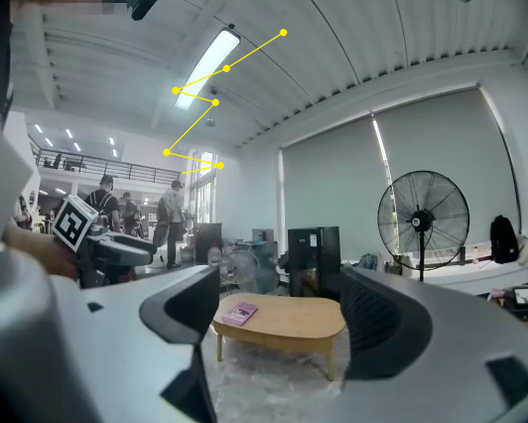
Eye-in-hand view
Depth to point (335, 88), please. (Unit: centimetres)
About 158 cm

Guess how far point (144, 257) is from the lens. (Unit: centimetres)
About 23 cm

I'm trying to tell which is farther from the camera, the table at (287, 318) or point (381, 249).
Point (381, 249)

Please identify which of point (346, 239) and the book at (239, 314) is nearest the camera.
The book at (239, 314)

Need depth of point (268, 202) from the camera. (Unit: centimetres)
About 279 cm

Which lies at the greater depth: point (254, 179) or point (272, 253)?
Point (254, 179)

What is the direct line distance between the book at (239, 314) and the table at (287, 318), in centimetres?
About 34 cm

